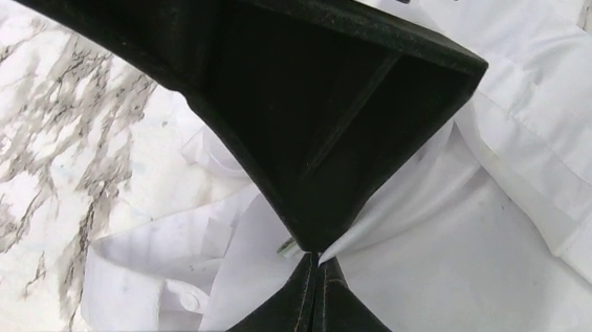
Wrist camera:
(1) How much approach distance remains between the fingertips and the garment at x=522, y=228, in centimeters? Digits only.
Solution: 6.5
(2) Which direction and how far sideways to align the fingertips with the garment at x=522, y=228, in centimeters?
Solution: 11.4 right
